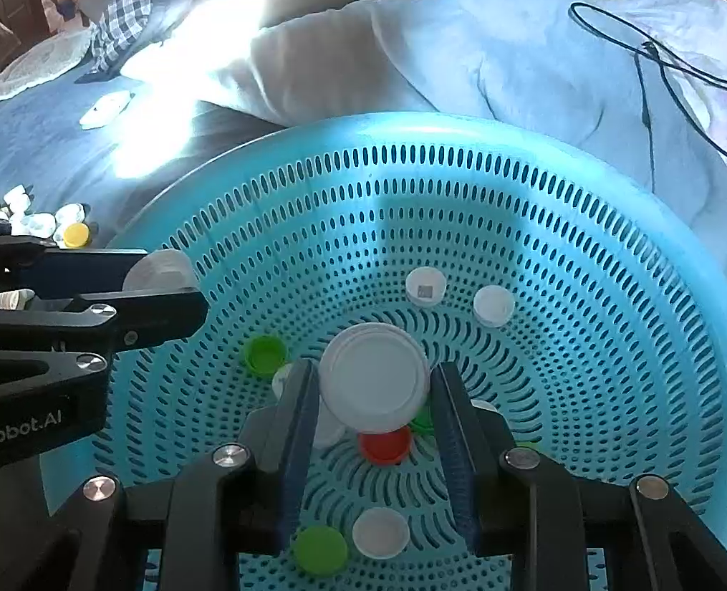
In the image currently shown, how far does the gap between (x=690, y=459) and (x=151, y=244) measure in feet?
1.047

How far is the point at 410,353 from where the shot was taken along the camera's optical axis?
12.3cm

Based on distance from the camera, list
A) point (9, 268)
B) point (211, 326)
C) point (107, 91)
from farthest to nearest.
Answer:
1. point (107, 91)
2. point (211, 326)
3. point (9, 268)

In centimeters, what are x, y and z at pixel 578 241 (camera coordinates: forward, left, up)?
(27.9, -14.9, 3.5)

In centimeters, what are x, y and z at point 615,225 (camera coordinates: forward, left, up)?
(24.8, -16.2, 4.2)

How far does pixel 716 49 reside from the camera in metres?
0.424

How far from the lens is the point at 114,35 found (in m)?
0.640

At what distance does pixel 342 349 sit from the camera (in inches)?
4.94

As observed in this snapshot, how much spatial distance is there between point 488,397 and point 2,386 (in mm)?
265

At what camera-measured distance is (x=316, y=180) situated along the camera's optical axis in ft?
1.000

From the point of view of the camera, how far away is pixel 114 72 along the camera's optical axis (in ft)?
2.272

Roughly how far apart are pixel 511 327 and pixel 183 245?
0.232m

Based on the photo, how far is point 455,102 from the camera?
0.405 m

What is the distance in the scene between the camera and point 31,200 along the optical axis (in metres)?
0.446

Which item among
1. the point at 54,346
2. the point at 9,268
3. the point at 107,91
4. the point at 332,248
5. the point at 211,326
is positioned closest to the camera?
the point at 54,346

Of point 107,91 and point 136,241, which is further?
point 107,91

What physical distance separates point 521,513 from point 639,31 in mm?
612

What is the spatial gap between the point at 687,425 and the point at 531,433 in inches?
4.02

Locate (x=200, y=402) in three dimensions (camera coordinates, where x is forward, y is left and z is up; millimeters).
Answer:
(270, 106, -72)

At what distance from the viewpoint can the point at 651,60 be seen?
367 mm

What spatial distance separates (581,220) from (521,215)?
46mm

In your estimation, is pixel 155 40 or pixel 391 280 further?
pixel 155 40

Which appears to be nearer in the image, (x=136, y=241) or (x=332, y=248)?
(x=136, y=241)
